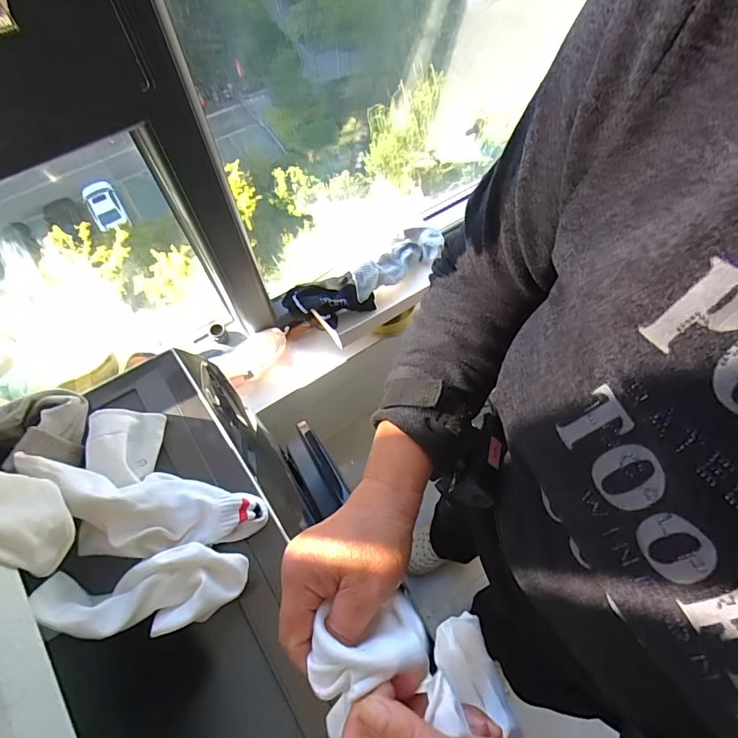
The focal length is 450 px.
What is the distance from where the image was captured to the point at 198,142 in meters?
0.50

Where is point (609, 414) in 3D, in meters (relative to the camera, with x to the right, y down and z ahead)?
(0.110, 0.021, 0.204)

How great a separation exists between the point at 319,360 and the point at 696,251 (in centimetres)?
77.1

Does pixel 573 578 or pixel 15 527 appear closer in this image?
pixel 573 578

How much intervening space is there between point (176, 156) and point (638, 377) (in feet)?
1.70

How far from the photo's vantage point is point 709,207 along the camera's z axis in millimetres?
154

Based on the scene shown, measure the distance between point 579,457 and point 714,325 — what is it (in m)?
0.09

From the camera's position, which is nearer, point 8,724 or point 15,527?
point 8,724

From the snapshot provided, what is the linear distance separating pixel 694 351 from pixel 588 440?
63mm

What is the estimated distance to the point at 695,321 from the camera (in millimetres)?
165

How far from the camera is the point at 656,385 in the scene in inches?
6.96

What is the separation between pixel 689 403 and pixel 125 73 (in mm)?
483

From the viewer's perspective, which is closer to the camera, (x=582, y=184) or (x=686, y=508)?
(x=686, y=508)

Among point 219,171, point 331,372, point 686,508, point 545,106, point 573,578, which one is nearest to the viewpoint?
point 686,508

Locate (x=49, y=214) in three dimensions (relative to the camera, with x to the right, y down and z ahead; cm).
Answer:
(-41.5, -20.1, 58.0)

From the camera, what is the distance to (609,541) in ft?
0.71

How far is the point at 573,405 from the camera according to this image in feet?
0.72

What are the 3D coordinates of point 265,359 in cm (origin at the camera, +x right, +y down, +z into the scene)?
(-19.9, -1.9, 86.3)

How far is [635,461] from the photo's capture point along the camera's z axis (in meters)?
0.20

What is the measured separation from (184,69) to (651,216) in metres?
0.46

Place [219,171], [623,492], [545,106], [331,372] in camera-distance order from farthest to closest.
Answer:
1. [331,372]
2. [219,171]
3. [545,106]
4. [623,492]

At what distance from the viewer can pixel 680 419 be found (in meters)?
0.17

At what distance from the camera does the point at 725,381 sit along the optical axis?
0.16 metres
